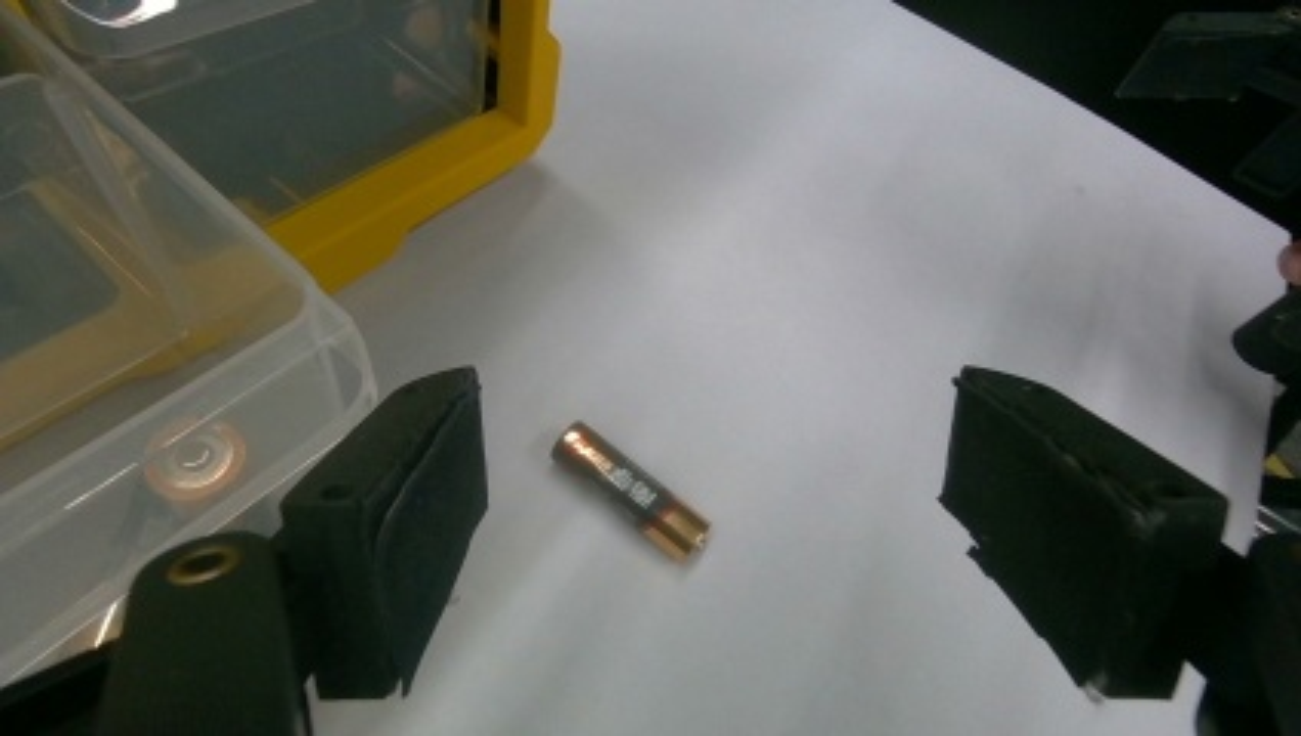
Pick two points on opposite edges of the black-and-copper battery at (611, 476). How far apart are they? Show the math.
Physical span ~ 5.0 cm
Endpoints: (561, 435), (699, 548)
Span in the image = sqrt((699 - 561)**2 + (548 - 435)**2) = 178 px
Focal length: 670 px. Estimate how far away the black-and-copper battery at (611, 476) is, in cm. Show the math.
Depth = focal length * physical span / span in the image = 670 * 5.0 / 178 = 18.8 cm
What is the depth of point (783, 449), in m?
0.221
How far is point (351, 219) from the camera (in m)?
0.202
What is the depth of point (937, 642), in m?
0.197
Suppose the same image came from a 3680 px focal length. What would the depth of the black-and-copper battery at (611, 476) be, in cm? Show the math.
Depth = focal length * physical span / span in the image = 3680 * 5.0 / 178 = 103.4 cm
